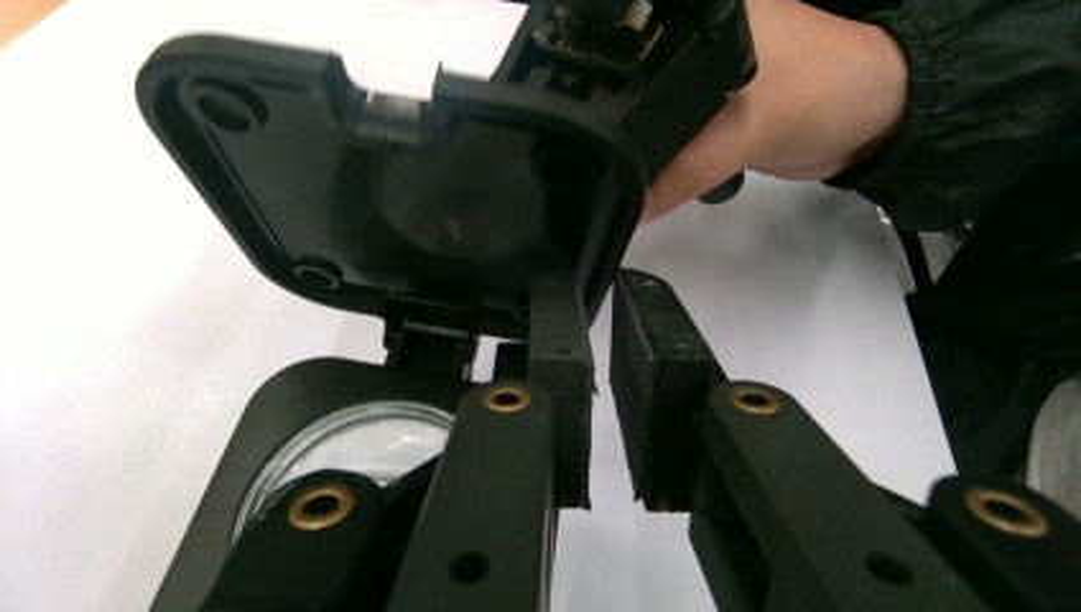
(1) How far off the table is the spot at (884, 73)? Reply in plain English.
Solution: It's 11.3 cm up.
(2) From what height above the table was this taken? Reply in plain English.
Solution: The camera is at 20.0 cm.
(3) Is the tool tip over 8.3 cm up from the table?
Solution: yep
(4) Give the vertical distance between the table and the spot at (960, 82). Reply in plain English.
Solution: It's 11.3 cm up.
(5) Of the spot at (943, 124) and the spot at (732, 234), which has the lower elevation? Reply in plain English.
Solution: It's the spot at (732, 234).
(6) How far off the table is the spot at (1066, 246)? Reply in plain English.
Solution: It's 0.0 cm up.
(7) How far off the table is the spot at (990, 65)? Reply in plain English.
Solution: Its height is 11.9 cm.
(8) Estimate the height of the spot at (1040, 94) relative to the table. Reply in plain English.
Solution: Its height is 11.4 cm.
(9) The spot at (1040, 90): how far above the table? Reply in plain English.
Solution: Its height is 11.5 cm.
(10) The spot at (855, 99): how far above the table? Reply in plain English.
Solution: It's 10.8 cm up.
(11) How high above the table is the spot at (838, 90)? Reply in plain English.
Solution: Its height is 11.1 cm.
